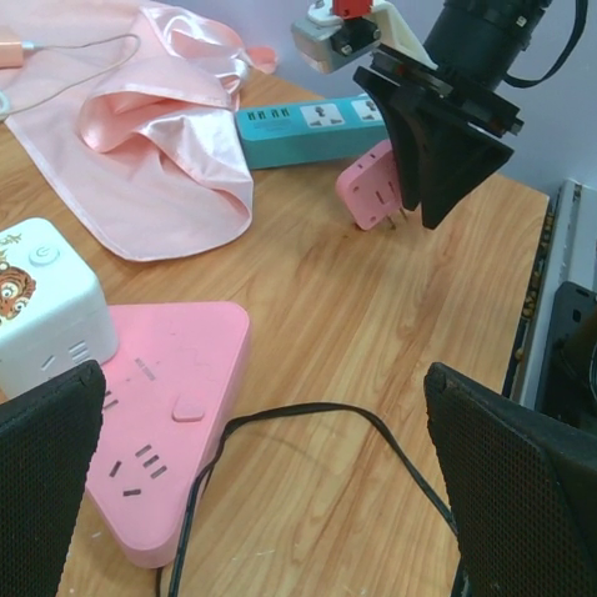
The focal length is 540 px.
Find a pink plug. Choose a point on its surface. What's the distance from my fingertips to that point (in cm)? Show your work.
Where the fingertips would meet: pixel (261, 372), depth ≈ 14.9 cm
Pink plug: pixel (371, 185), depth ≈ 42.9 cm
Forward = object depth - fingertip depth = 42.9 - 14.9 = 28.0 cm
Right of the fingertips ≈ 8.6 cm
Down from the fingertips ≈ -11.4 cm
Straight-line distance = √(forward² + right² + down²) = √(28.0² + 8.6² + (-11.4)²) = 31.4 cm
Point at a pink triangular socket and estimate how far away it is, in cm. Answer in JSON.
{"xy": [181, 400], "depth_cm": 25.8}
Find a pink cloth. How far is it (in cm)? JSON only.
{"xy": [150, 125], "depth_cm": 43.7}
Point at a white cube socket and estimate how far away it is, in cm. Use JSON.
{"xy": [19, 300], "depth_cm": 22.0}
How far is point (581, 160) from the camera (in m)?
0.596
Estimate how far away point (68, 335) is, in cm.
23.4
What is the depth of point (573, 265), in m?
0.491
